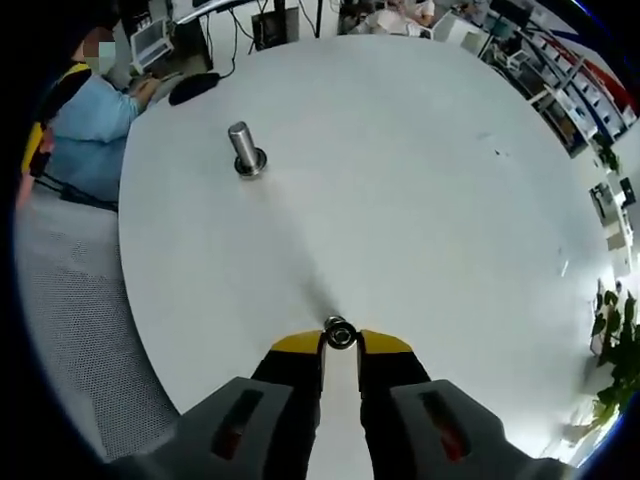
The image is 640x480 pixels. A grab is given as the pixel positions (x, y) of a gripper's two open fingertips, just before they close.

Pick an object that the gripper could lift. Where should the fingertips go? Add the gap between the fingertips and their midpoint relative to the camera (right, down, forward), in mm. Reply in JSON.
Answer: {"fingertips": [[228, 162], [262, 137]], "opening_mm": 43, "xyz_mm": [-89, -89, 183]}

